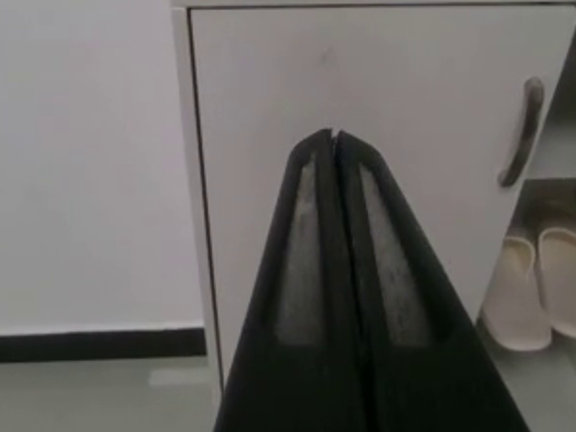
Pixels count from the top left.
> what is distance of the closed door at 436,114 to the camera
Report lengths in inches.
I'd say 16.1 in.
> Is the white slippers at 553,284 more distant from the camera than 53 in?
No
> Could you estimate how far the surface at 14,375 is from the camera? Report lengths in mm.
Looks like 967 mm.
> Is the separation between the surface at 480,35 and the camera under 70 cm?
Yes
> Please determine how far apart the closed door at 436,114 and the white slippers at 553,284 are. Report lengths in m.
About 0.371 m.
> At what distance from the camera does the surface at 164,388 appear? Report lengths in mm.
It's about 960 mm away.
